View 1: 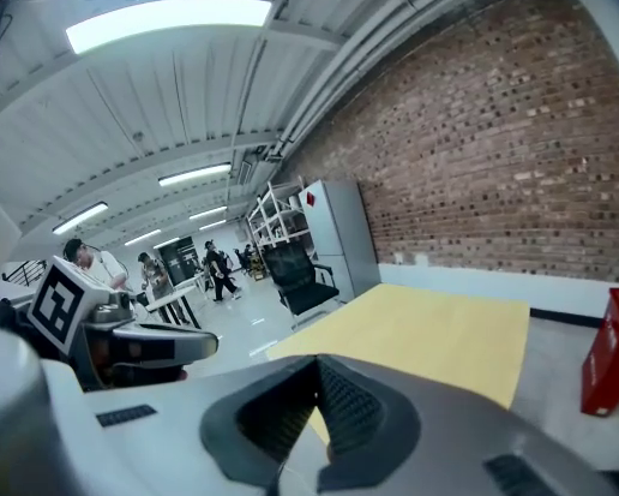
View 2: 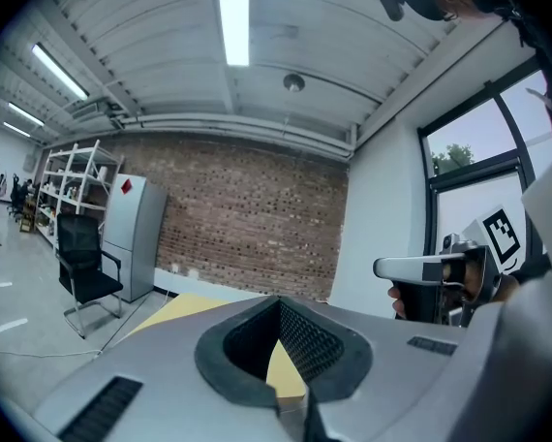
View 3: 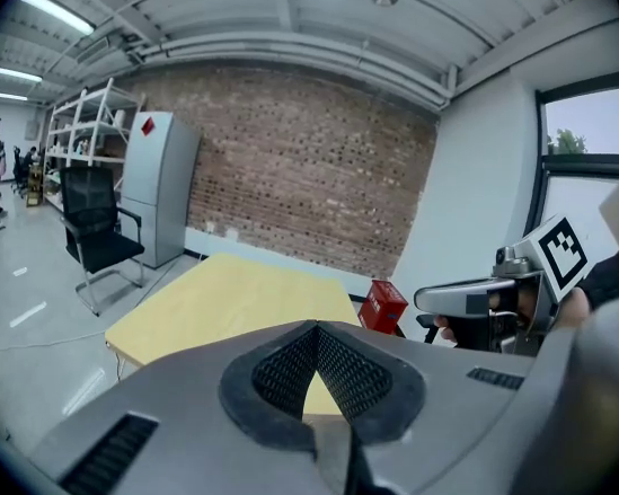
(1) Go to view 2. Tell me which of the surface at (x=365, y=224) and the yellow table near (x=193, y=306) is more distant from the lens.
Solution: I think the surface at (x=365, y=224).
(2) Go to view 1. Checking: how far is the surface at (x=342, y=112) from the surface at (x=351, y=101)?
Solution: I'd say 19 cm.
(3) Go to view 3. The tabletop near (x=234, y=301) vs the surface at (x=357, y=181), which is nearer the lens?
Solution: The tabletop near (x=234, y=301).
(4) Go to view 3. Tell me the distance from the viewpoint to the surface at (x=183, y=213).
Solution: Maybe 164 cm.
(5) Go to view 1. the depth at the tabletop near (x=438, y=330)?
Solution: Maybe 37 cm.
